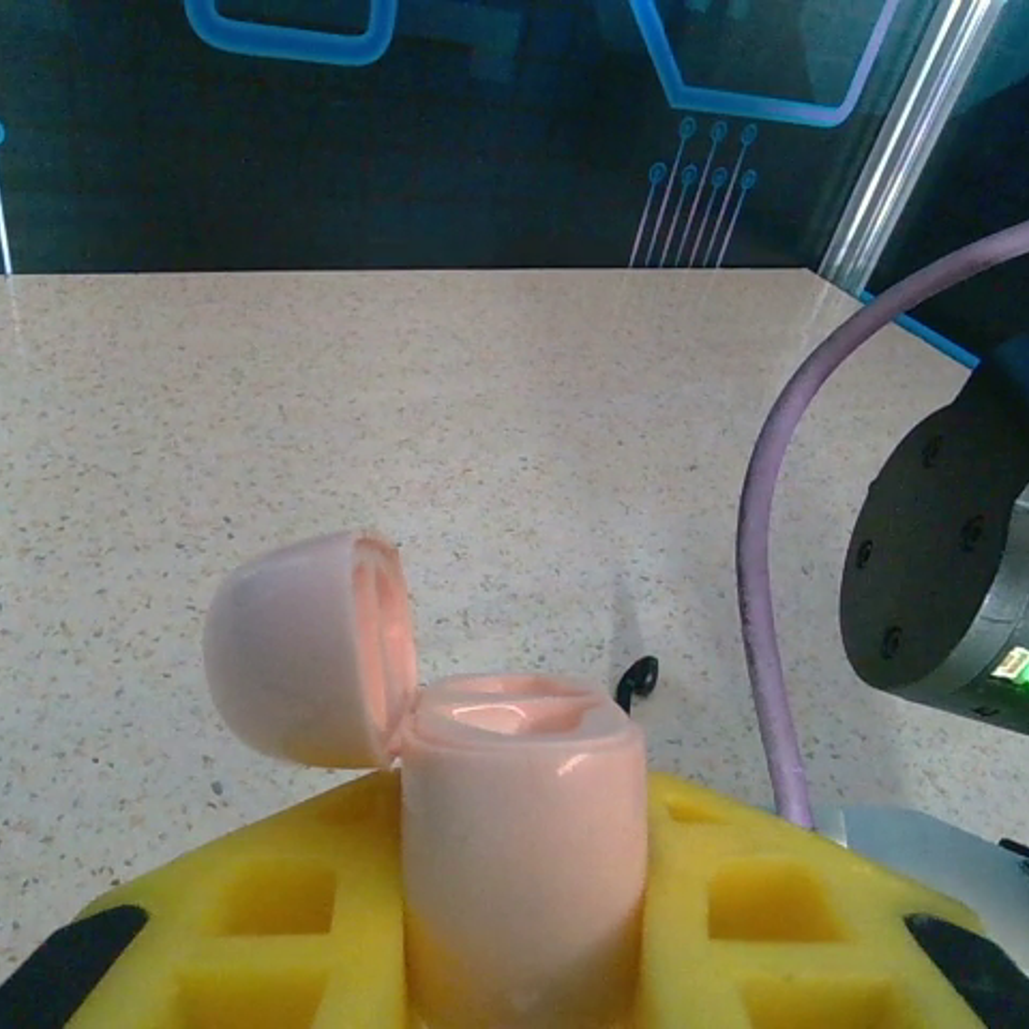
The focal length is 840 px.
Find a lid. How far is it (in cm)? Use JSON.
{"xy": [307, 627], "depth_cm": 6.3}
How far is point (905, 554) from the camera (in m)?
0.16
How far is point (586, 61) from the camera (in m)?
0.63
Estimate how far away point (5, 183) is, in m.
0.50
